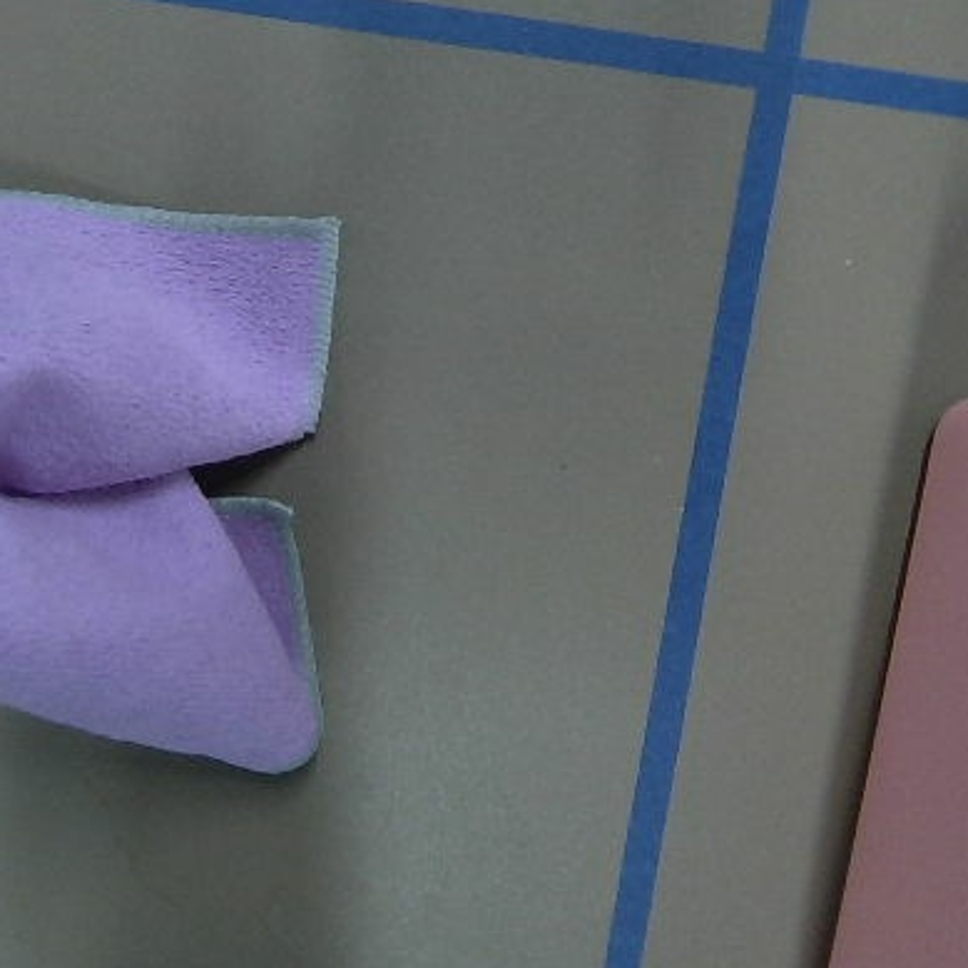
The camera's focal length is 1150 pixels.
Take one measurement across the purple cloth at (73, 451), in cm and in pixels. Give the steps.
Actual size ~ 13.7 cm
Endpoints: (64, 723), (82, 203)
Size in the image = sqrt((82 - 64)**2 + (723 - 203)**2) = 520 px
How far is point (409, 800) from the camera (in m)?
0.34
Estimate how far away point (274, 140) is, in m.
0.33
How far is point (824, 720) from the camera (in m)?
0.33
